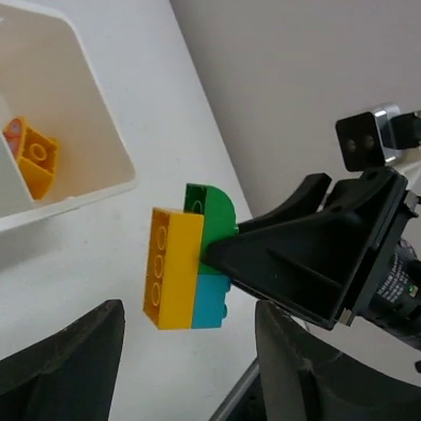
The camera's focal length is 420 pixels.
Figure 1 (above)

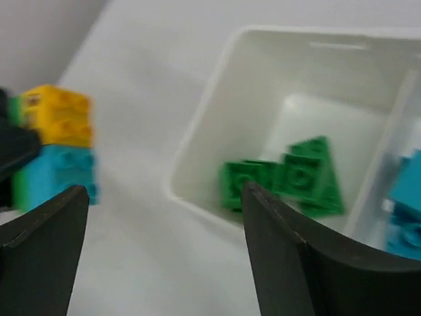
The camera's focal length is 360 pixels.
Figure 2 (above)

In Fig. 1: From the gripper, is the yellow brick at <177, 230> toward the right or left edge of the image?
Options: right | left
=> left
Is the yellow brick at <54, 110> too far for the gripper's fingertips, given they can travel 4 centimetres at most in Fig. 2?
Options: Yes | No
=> Yes
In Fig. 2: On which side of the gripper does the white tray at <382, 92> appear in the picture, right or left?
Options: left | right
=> right
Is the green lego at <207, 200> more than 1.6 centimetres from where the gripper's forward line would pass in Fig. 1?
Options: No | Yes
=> Yes
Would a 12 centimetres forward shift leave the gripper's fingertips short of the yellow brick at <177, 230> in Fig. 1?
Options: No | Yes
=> No
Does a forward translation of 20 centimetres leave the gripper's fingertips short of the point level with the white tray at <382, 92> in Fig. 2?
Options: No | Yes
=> No
